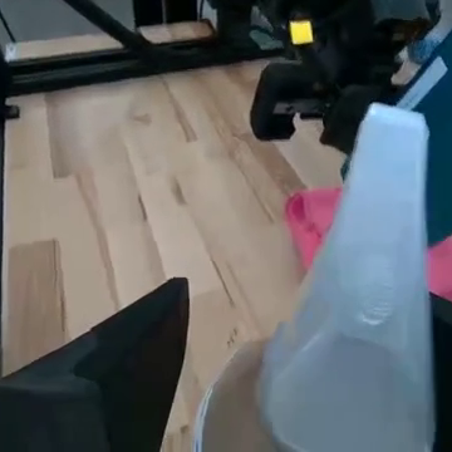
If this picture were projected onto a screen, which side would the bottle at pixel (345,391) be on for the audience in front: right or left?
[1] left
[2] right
[2]
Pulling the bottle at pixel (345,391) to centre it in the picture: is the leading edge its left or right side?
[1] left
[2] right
[1]
